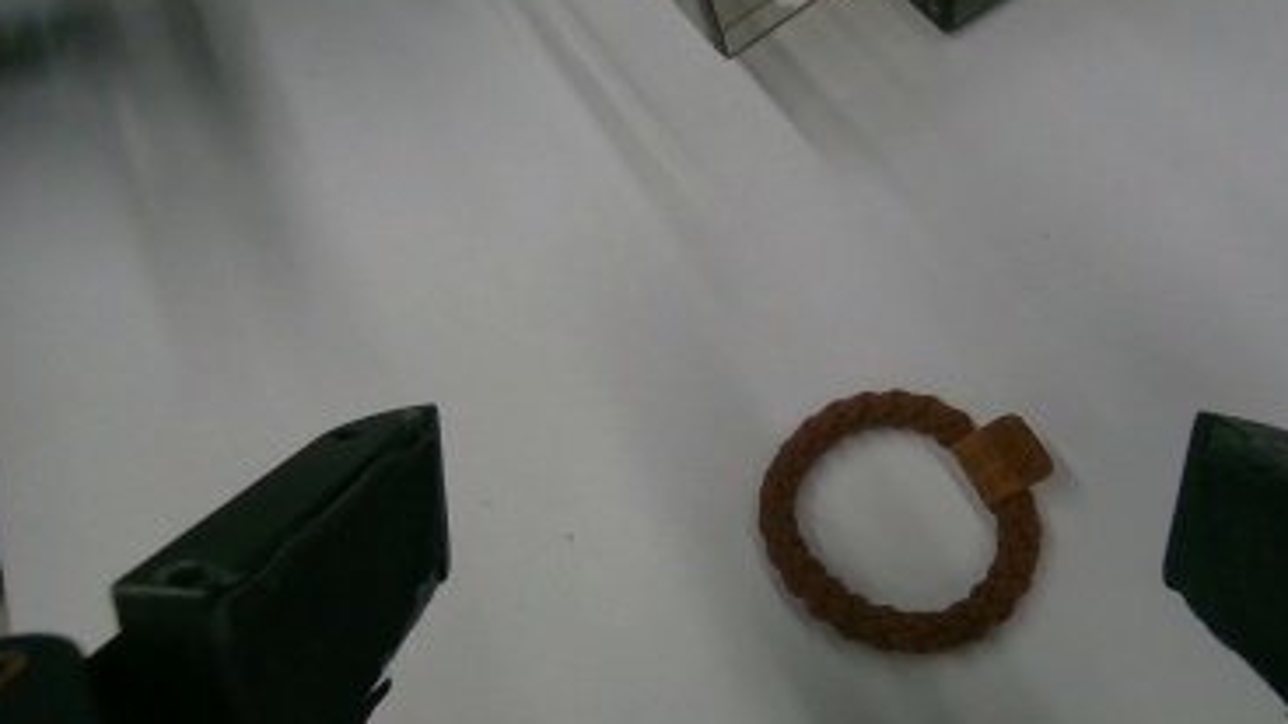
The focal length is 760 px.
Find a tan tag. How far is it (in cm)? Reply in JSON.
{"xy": [1002, 456], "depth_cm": 14.7}
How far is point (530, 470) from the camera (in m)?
0.176
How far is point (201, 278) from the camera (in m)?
0.217
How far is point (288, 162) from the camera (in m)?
0.227
